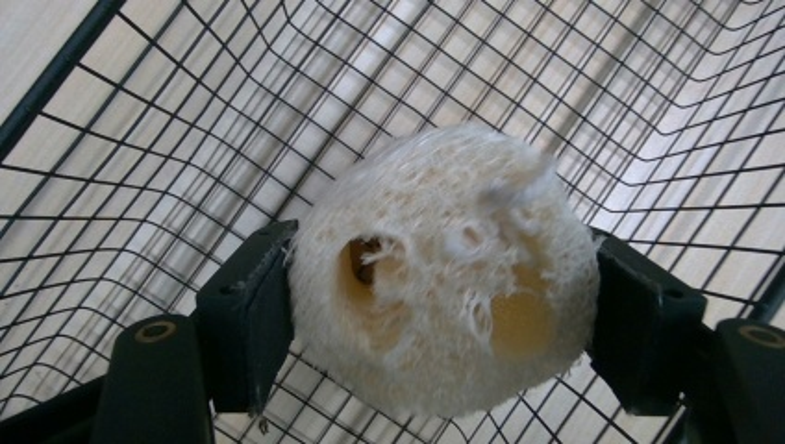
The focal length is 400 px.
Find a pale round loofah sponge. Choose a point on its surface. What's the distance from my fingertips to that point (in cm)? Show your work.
Where the fingertips would meet: at (426, 248), depth ≈ 11.4 cm
Pale round loofah sponge: at (445, 274), depth ≈ 7.6 cm
Forward = object depth - fingertip depth = 7.6 - 11.4 = -3.8 cm
Right of the fingertips ≈ 0.0 cm
Down from the fingertips ≈ 0.2 cm
Straight-line distance = √(forward² + right² + down²) = √((-3.8)² + 0.0² + 0.2²) = 3.8 cm
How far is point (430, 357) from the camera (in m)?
0.078
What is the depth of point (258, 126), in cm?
15.3
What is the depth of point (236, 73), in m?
0.153
